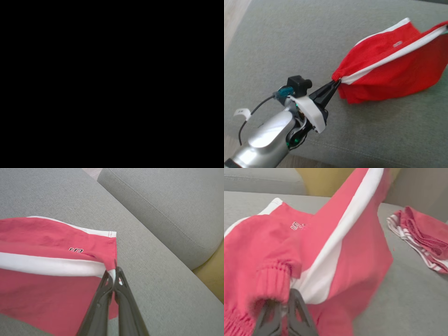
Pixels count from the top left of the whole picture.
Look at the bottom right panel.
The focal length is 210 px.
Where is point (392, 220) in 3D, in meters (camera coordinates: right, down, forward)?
(0.115, -0.065, 0.494)

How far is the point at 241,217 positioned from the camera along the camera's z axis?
0.307 metres

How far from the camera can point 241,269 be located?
0.198 m

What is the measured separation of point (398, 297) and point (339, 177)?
0.496 m

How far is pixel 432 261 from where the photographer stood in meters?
0.445

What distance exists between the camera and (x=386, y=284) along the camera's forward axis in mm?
326

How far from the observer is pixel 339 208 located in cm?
18.2

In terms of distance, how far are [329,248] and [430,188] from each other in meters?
0.782

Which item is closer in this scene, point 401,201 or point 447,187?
point 447,187

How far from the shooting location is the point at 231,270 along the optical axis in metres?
0.191

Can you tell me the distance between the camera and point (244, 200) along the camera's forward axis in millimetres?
362

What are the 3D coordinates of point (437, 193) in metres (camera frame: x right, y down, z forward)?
(0.328, -0.192, 0.814)

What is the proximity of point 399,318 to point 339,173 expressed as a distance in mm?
534

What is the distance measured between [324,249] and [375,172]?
0.151m

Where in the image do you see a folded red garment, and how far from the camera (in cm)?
(431,242), 45.7 cm

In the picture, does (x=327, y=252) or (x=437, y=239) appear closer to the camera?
(x=327, y=252)

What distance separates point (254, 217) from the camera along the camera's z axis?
0.266 meters

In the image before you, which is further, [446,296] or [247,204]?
[446,296]
